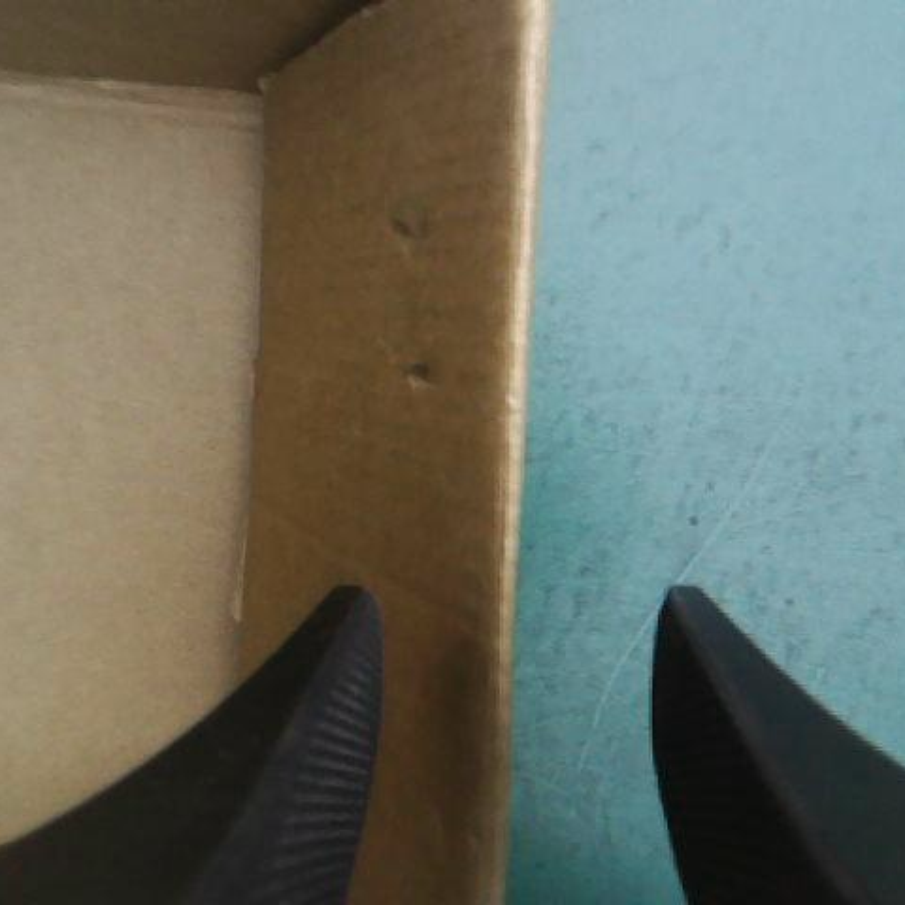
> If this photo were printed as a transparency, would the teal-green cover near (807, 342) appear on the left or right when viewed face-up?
right
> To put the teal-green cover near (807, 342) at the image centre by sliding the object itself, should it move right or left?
left
